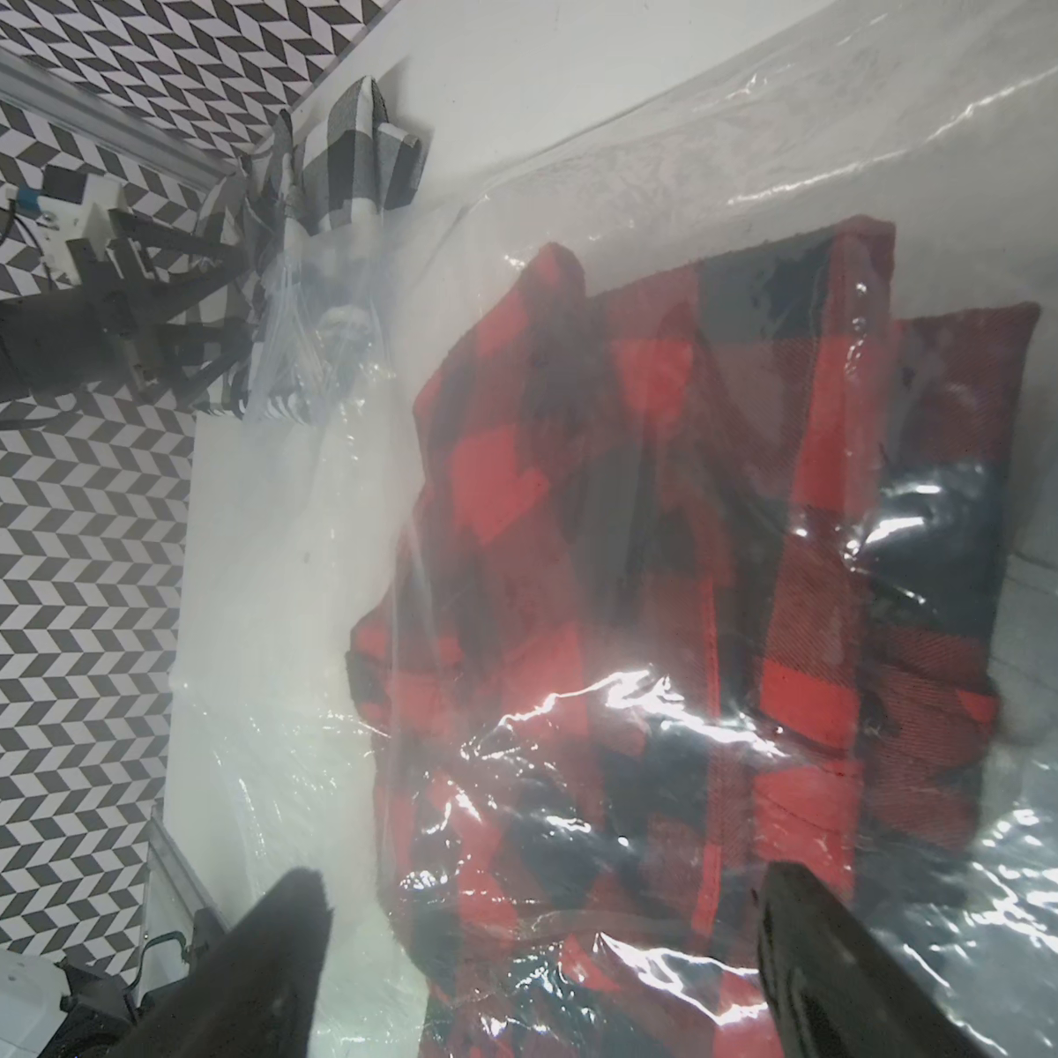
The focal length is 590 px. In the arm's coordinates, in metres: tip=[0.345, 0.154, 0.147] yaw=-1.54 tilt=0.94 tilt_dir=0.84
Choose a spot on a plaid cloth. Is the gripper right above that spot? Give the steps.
Plaid cloth: at (584, 868)
Where the gripper would land: (754, 750)
Error right in the image ≈ -0.047 m
Error up in the image ≈ -0.040 m
Image right, in the arm's axes = (cos(yaw), sin(yaw)) = (cos(-1.54), sin(-1.54)) = (0.031, -1.000)
Image up, in the arm's axes = (-sin(yaw), cos(yaw)) = (1.000, 0.031)
Move = error right × image right + error up × image up = -0.047 × (0.031, -1.000) + (-0.040) × (1.000, 0.031) = (-0.041, 0.046) m
Target = tip + move = (0.345, 0.154) + (-0.041, 0.046) = (0.304, 0.200) m
Length of the move = √((-0.041)² + 0.046²) = 0.062 m
Lined up (within 0.02 m)? 0.062 ≥ 0.02, so no
